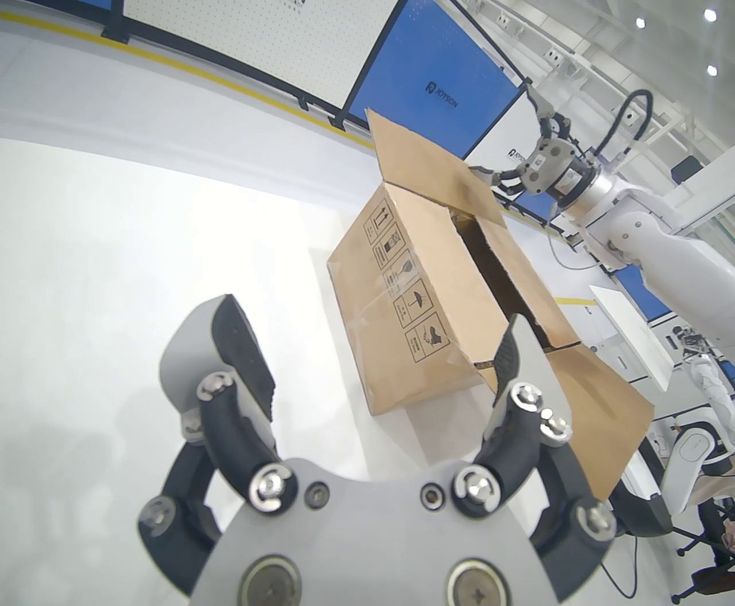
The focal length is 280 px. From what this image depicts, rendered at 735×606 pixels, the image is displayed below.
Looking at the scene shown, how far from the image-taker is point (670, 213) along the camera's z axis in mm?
307

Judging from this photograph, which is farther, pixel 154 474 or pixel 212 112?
pixel 212 112

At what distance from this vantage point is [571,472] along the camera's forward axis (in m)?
0.073

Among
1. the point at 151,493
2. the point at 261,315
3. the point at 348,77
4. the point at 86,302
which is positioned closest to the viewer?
the point at 151,493

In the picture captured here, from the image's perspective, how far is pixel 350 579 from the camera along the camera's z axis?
0.048m

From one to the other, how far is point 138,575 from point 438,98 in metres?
3.027

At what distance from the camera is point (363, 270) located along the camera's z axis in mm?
359

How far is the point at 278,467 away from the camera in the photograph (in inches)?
2.38

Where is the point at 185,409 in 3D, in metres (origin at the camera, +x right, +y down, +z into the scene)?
(-0.055, 0.031, 0.077)

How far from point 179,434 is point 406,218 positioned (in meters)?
0.306

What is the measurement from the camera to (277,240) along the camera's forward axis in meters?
0.402

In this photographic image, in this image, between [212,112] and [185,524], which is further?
[212,112]

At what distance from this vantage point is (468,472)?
60 millimetres

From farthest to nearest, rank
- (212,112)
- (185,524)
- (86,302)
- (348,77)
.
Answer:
(348,77) → (212,112) → (86,302) → (185,524)

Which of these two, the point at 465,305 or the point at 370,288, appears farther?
the point at 370,288

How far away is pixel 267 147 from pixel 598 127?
6838 millimetres

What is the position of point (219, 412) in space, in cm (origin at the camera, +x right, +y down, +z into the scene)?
(-4.1, 2.9, 7.1)

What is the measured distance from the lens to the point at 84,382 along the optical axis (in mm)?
209

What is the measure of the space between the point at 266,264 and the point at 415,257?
207 mm

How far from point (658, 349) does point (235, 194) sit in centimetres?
223.0

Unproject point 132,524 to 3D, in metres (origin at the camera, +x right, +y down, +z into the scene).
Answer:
(-0.177, 0.162, 0.182)

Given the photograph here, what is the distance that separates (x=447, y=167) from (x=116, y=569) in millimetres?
559

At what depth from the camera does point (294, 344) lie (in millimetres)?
333
